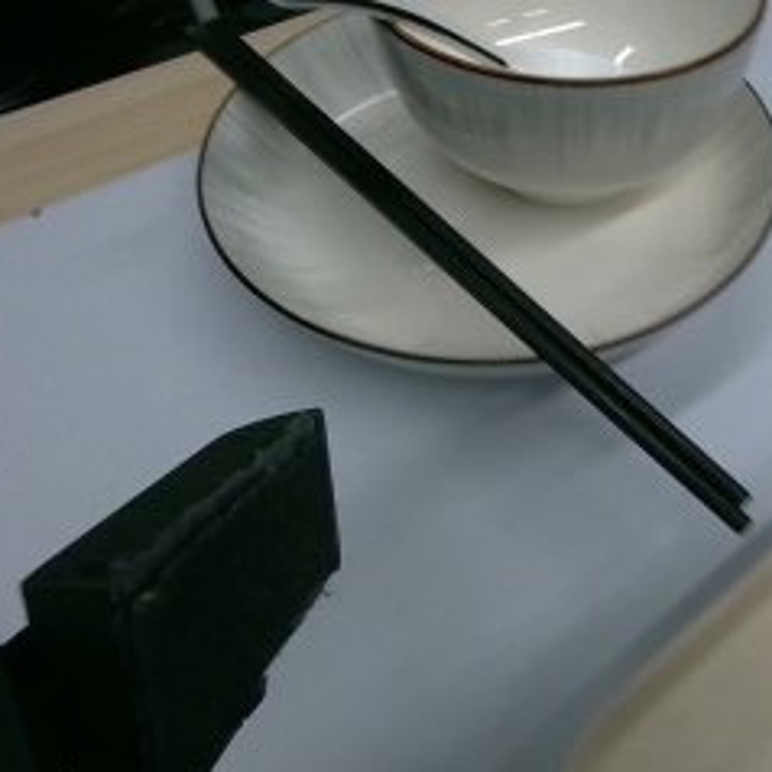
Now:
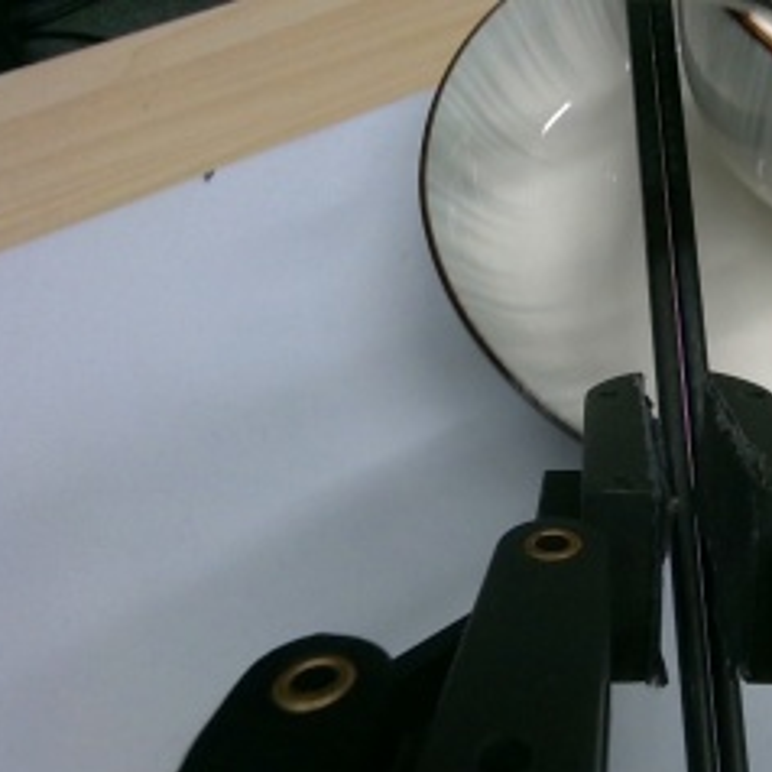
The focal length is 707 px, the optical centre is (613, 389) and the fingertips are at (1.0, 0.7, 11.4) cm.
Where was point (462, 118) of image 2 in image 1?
[239, 140]
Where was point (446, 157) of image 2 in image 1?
[221, 165]
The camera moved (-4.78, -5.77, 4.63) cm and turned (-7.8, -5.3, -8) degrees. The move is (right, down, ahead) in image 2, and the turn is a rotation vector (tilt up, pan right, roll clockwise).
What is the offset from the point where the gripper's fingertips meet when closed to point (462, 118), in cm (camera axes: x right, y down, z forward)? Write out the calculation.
Match in image 1: (239, 140)
Lens distortion: small
Without the rotation = (239, 140) rotated by (7.8, 5.3, 8) degrees = (343, -8)
Parallax in y = -8 - 118 = -126 px
Pixels from centre = -8 - 389 = -397 px
Depth = (focal length * move down - pixels from centre * move ahead) / parallax = (707 * (-5.77) - (-397) * 4.63) / (-126) = (-4079.39 - (-1838.11)) / (-126) = -2241.28 / (-126) = 17.8 cm
Right of the camera = (x - centre x) * depth / focal length = (462 - 613) * 17.8 / 707 = -3.8 cm
Down from the camera = (y - centre y) * depth / focal length = (118 - 389) * 17.8 / 707 = -6.8 cm
Offset = (right, down, depth) - fingertips = (-3.8, -6.8, 17.8) - (1.0, 0.7, 11.4) = (-4.8, -7.5, 6.4) cm
Between the fingers? no
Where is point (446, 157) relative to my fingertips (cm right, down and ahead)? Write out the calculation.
Match in image 1: (221, 165)
Lens distortion: small
Without the rotation = (221, 165) rotated by (7.8, 5.3, 8) degrees = (324, 17)
Parallax in y = 17 - 157 = -140 px
Pixels from centre = 17 - 389 = -372 px
Depth = (focal length * move down - pixels from centre * move ahead) / parallax = (707 * (-5.77) - (-372) * 4.63) / (-140) = (-4079.39 - (-1722.36)) / (-140) = -2357.03 / (-140) = 16.8 cm
Right of the camera = (x - centre x) * depth / focal length = (446 - 613) * 16.8 / 707 = -4.0 cm
Down from the camera = (y - centre y) * depth / focal length = (157 - 389) * 16.8 / 707 = -5.5 cm
Offset = (right, down, depth) - fingertips = (-4.0, -5.5, 16.8) - (1.0, 0.7, 11.4) = (-5.0, -6.2, 5.4) cm
Between the fingers? no
